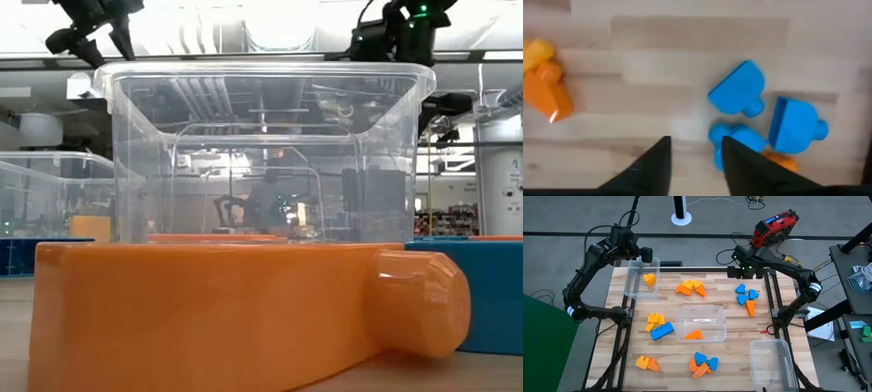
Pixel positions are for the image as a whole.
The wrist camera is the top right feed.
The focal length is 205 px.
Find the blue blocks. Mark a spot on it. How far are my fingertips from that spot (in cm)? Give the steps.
Where the fingertips would meet: pixel (702, 146), depth ≈ 10.9 cm
Blue blocks: pixel (737, 88), depth ≈ 23.5 cm
Forward = object depth - fingertip depth = 23.5 - 10.9 = 12.6 cm
Right of the fingertips ≈ 5.3 cm
Down from the fingertips ≈ -4.5 cm
Total distance = √(forward² + right² + down²) = √(12.6² + 5.3² + (-4.5)²) = 14.4 cm
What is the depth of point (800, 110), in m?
0.230
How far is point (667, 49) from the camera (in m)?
0.265
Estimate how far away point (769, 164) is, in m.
0.073
